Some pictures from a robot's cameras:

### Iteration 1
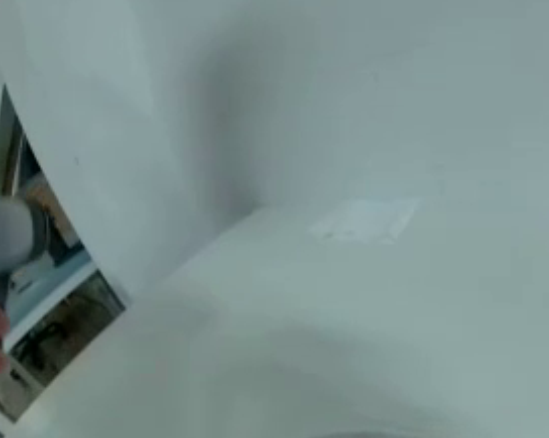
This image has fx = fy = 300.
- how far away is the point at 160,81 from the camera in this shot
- 0.664 m
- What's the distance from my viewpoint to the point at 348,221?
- 0.411 m
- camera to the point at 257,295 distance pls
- 0.339 m
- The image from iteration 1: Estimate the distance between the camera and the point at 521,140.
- 0.269 m

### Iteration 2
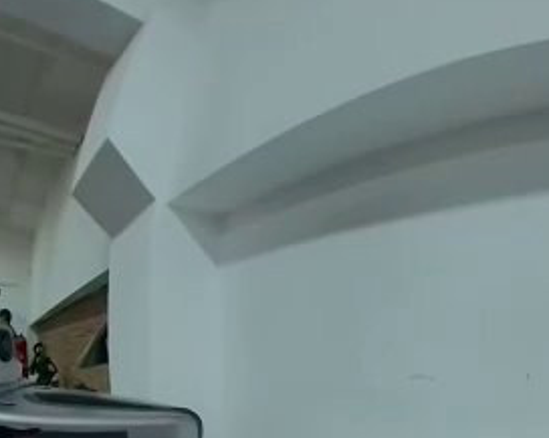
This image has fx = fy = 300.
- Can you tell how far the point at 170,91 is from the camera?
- 0.974 m
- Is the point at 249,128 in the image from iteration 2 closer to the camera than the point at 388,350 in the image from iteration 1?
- no
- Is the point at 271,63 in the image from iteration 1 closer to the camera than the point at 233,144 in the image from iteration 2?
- yes
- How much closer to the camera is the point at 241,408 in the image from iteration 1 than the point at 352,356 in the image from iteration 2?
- 0.298 m
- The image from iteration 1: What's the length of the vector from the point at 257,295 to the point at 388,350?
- 0.172 m
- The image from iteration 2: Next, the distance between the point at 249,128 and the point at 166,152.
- 0.348 m
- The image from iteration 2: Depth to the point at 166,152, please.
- 0.911 m
